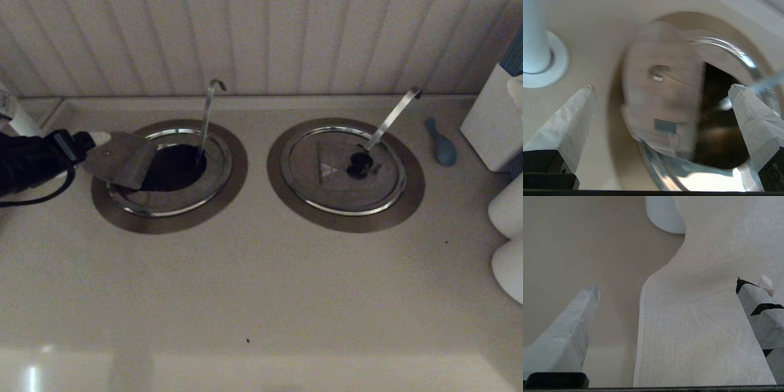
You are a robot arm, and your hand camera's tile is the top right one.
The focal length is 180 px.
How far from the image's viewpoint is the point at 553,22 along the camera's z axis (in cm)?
17.7

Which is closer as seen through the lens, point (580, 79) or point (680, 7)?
point (580, 79)

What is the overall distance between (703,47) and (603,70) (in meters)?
0.153

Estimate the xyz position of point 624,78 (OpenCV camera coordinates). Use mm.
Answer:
(-33, -21, 195)

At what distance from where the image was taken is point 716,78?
0.251 meters

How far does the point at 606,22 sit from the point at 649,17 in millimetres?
60

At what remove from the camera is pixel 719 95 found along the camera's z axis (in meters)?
0.245

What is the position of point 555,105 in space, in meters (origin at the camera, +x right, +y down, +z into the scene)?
(-0.091, 0.007, 0.159)

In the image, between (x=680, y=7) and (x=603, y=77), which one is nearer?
(x=603, y=77)

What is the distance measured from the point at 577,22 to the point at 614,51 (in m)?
0.049

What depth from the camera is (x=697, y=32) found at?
262 mm

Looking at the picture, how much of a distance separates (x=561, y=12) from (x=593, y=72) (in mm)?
72

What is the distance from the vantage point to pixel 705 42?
26.6 cm

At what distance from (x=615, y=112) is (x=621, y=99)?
0.61 inches

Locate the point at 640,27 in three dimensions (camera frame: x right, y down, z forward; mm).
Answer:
(-16, -88, 223)

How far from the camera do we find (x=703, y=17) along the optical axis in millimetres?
274

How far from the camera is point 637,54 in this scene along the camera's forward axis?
210mm

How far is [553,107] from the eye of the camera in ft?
0.519

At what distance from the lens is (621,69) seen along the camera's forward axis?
197 mm

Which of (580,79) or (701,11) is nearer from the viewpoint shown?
(580,79)

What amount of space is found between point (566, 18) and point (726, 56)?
0.230 metres
